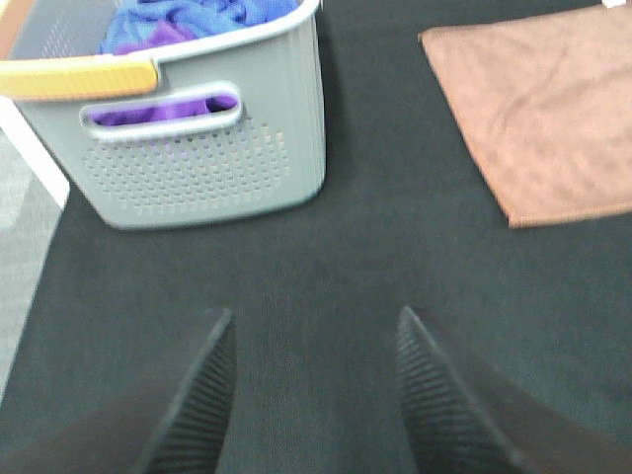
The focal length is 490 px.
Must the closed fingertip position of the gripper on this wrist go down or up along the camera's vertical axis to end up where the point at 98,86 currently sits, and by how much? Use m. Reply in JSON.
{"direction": "up", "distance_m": 0.120}

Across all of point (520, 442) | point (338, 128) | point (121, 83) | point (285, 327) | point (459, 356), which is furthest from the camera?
point (338, 128)

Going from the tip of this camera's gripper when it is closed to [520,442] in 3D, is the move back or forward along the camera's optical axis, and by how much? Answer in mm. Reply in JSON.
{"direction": "back", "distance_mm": 55}

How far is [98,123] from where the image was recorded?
1.301 ft

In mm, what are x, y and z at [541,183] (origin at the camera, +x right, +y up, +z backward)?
(216, 31, -466)

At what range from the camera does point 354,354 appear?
0.378 meters

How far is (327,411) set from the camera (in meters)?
0.353

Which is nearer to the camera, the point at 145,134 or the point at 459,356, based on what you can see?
the point at 459,356

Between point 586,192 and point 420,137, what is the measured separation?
0.544 ft

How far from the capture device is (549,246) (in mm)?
422

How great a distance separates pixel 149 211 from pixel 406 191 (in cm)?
24.5

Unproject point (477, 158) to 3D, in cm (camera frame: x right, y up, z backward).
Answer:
(16.5, 5.8, -49.4)

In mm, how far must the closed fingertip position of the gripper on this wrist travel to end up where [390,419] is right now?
256

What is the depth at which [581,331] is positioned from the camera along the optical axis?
0.372 metres

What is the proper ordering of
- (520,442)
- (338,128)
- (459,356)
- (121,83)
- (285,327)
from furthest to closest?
(338,128), (285,327), (121,83), (459,356), (520,442)

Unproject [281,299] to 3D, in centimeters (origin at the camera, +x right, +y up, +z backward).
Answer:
(-2.8, -7.2, -41.5)

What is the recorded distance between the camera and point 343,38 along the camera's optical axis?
66.2 centimetres

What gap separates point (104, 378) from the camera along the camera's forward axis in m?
0.387

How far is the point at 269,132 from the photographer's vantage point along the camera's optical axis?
1.303 ft

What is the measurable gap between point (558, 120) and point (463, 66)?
5.26 inches

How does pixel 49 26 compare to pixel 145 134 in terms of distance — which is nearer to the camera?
pixel 145 134

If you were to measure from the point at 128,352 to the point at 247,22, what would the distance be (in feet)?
1.204

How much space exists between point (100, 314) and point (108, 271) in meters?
0.045

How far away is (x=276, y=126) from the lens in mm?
395

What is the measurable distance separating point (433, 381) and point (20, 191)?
5.631 feet

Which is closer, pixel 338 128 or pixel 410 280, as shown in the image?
pixel 410 280

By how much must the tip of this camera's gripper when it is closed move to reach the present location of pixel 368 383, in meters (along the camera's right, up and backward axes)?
(0.041, -0.093, -0.242)
